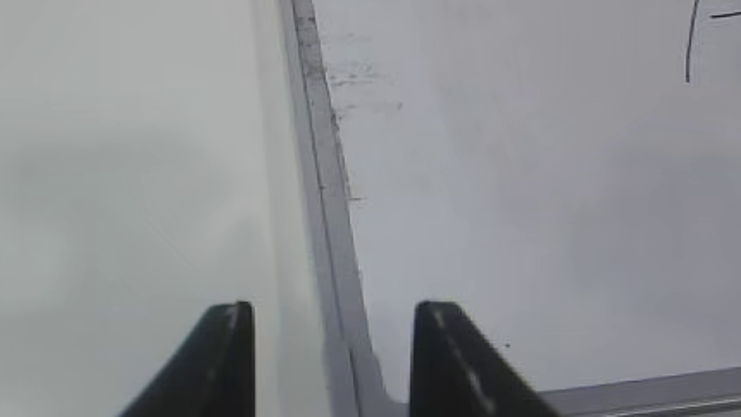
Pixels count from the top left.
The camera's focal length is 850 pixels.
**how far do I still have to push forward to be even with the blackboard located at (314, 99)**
28.8 centimeters

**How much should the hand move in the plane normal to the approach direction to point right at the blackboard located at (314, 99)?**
left by 0.6 centimeters and down by 5.2 centimeters

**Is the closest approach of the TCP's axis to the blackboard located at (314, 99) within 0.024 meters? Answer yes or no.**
no

